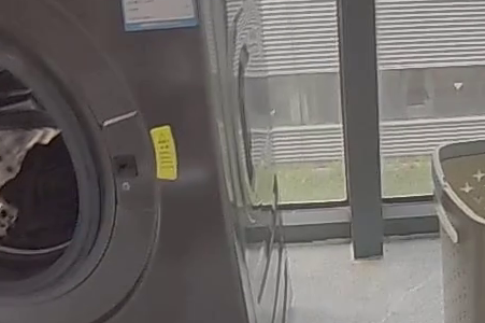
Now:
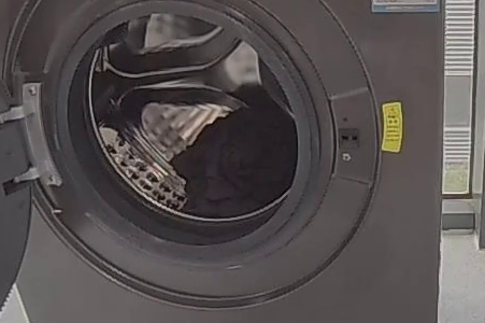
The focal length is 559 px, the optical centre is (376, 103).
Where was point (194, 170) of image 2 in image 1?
[18, 199]
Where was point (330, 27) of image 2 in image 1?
[89, 49]
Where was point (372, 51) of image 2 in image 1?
[132, 72]
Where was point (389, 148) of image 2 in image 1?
[165, 175]
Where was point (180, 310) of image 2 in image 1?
out of view
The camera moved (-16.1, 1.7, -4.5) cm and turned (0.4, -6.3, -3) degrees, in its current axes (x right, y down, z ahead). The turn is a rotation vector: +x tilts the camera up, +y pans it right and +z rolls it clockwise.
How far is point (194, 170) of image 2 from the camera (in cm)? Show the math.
Same point in image 1: (18, 199)
Lens distortion: too large to triangulate
Estimated depth ≈ 74.2 cm
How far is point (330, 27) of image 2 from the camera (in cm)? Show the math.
Same point in image 1: (89, 49)
Lens distortion: too large to triangulate
Estimated depth ≈ 54.8 cm
